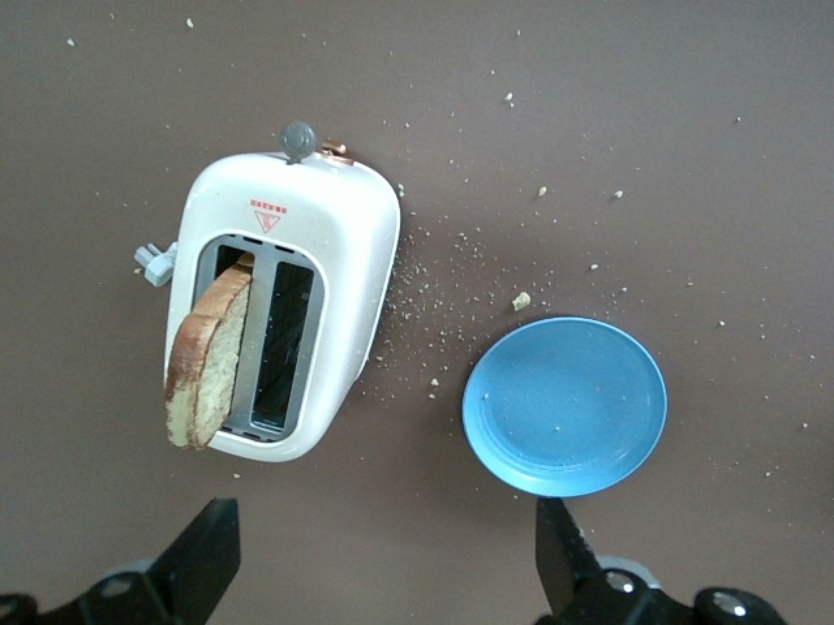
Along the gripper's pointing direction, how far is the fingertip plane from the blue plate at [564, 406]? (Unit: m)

around 0.344 m

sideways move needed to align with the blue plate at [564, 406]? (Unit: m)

right by 0.155 m

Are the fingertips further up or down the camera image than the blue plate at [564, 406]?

down

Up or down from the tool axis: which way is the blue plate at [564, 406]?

down

